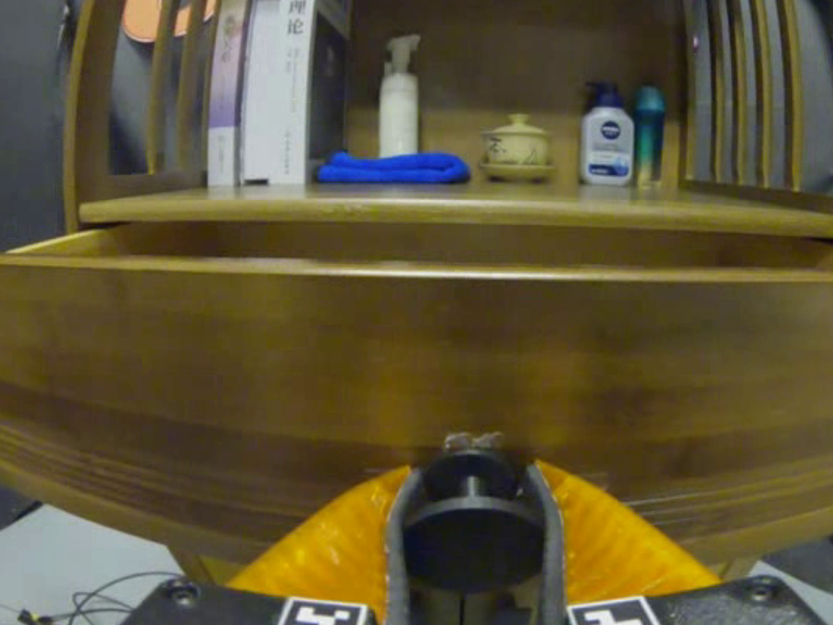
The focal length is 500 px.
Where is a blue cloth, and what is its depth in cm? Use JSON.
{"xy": [422, 166], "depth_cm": 45.2}
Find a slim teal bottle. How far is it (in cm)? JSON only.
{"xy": [650, 111], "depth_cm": 54.6}
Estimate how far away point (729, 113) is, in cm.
45.9
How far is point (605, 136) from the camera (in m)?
0.55
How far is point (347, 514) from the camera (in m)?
0.11
